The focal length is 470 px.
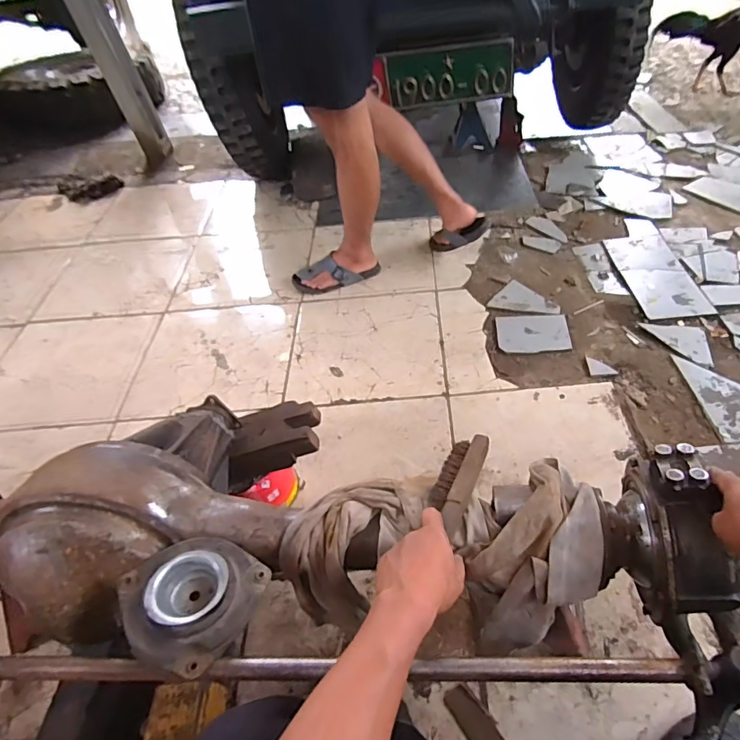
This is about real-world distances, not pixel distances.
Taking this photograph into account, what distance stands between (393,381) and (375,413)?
0.107m

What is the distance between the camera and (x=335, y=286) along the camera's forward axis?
1410 millimetres

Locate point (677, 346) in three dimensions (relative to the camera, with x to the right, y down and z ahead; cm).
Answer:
(77.7, -6.0, 108.7)

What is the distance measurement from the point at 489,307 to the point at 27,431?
1167mm

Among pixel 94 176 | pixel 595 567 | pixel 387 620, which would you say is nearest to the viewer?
pixel 387 620

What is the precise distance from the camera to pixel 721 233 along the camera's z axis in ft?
4.393

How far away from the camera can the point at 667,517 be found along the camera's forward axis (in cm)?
46.1

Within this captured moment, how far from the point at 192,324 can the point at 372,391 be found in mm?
567

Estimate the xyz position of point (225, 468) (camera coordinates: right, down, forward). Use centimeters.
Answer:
(-22.8, 16.4, 80.7)

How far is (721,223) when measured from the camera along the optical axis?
1.365 m

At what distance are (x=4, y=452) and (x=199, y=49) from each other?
1.149 meters

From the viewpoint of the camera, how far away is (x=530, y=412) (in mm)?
1032

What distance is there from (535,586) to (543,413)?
1.914 feet

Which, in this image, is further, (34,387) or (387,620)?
(34,387)

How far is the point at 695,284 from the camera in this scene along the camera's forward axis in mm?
1214

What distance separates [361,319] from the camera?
52.52 inches

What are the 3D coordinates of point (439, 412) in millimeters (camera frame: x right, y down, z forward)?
(171, 101, 1091)

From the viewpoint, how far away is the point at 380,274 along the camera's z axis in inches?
56.85

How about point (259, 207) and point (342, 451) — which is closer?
point (342, 451)

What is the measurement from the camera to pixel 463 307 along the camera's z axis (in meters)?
1.301

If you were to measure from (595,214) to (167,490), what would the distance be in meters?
1.509

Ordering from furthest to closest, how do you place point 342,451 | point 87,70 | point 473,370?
1. point 87,70
2. point 473,370
3. point 342,451
